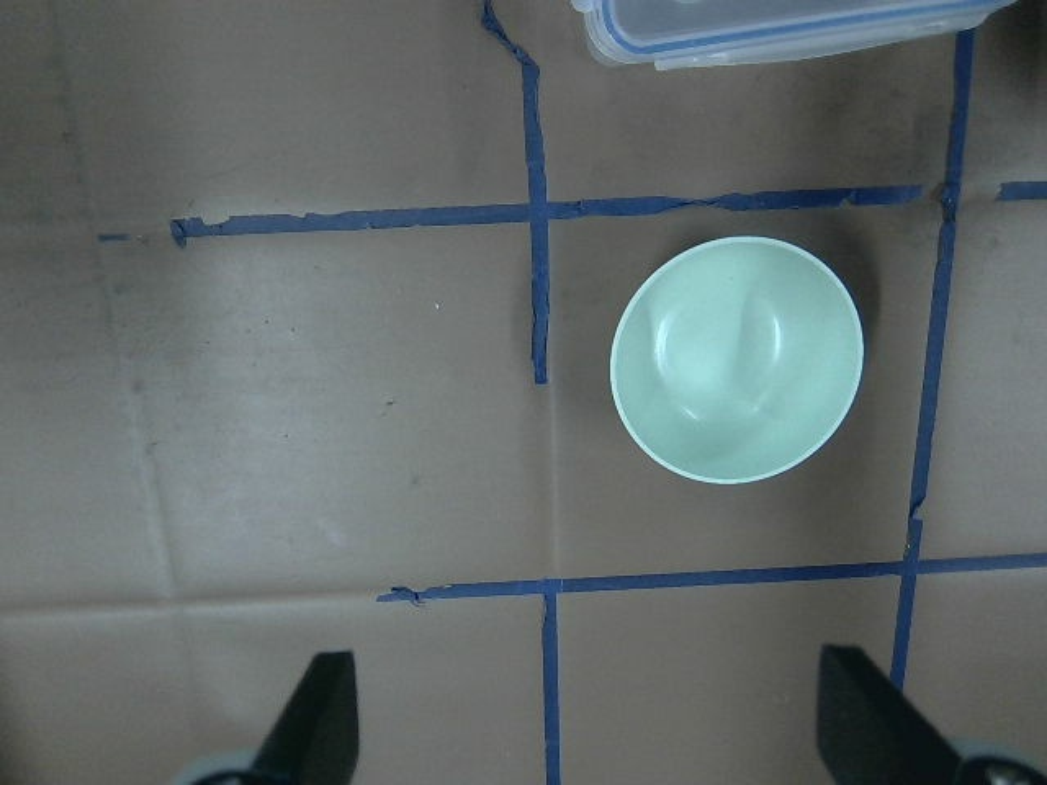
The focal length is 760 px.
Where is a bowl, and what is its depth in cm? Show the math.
Position in the image: (740, 350)
Edges: (611, 360), (862, 360)
Apparent size = 862 − 611 = 251 px
True size ≈ 13.5 cm
Distance from the camera = focal length × true size / apparent size = 760 × 13.5 / 251 = 40.9 cm
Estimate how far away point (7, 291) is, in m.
0.43
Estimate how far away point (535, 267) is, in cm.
43.8
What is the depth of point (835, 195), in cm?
43.3
